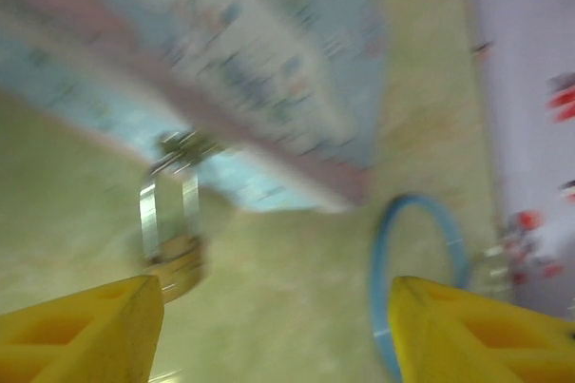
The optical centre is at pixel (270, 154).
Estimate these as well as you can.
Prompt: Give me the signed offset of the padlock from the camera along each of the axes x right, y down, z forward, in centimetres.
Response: (-5.1, 4.1, 19.2)

